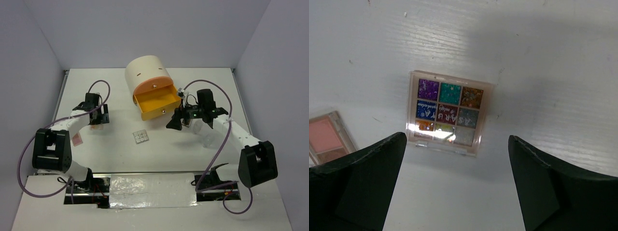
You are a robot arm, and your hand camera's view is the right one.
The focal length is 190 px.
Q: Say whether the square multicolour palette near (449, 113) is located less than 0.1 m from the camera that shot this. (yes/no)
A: no
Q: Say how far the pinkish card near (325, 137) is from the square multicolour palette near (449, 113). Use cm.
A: 13
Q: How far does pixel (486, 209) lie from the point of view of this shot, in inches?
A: 8
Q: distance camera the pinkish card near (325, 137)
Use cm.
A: 19
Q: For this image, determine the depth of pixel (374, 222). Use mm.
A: 101
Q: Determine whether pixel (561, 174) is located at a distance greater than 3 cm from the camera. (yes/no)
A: yes
